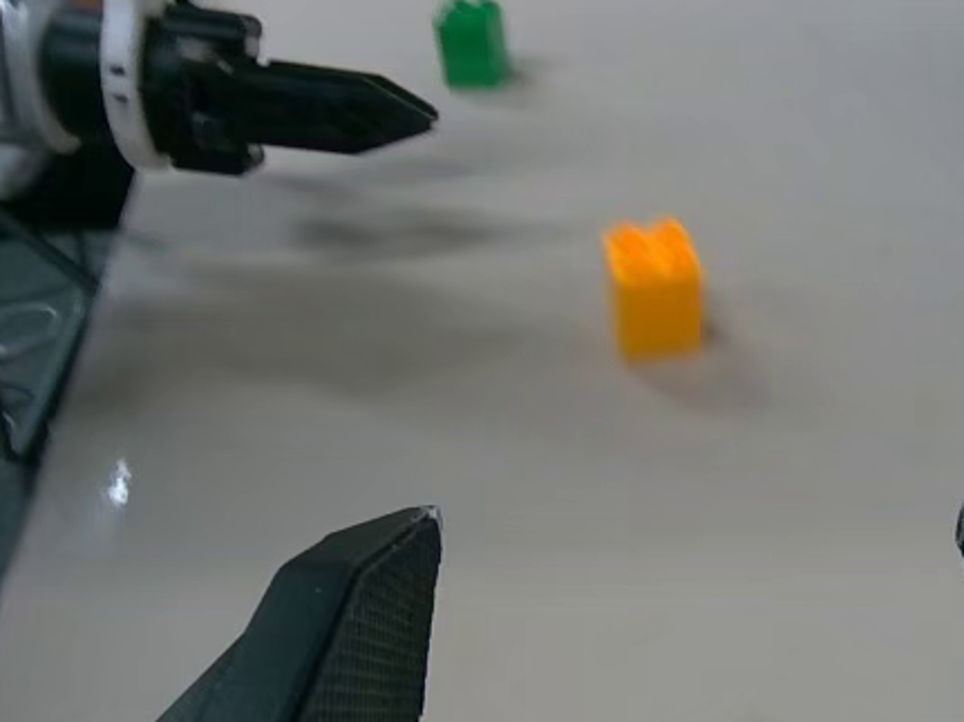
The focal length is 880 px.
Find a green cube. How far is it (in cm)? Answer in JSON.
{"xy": [473, 23], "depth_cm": 43.3}
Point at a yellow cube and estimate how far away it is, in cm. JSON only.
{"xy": [656, 273], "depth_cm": 28.7}
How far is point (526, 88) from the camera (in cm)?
44.9
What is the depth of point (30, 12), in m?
0.296
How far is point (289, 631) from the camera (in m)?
0.069
